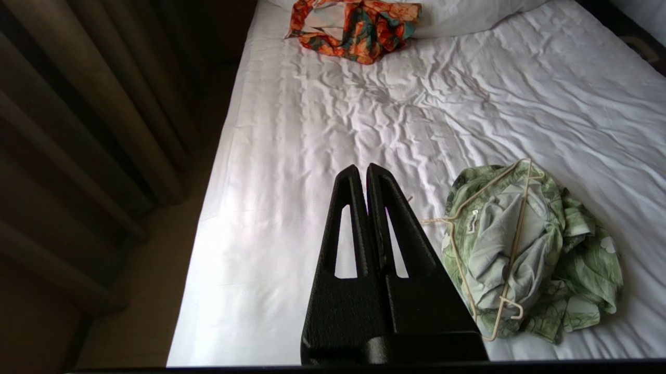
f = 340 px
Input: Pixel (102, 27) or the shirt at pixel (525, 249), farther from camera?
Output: Pixel (102, 27)
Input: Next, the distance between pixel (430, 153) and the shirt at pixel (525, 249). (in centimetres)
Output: About 32.0cm
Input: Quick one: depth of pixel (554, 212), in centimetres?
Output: About 53.8cm
